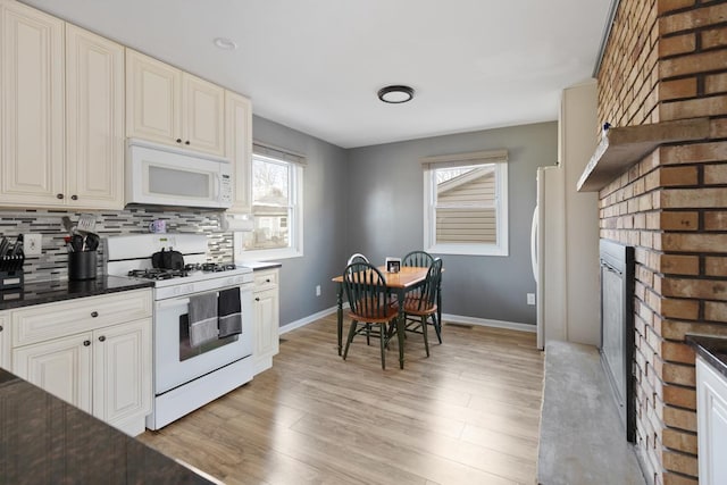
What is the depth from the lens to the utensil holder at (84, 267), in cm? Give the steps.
Edge pixels: (82, 250), (82, 281)
Physical span across the line of sight ≈ 18.7 cm
Span in pixels = 281 − 250 = 31 px
Focal length ≈ 350 px
Distance = focal length × physical span ÷ span in pixels = 350 × 18.7 ÷ 31 = 211.1 cm
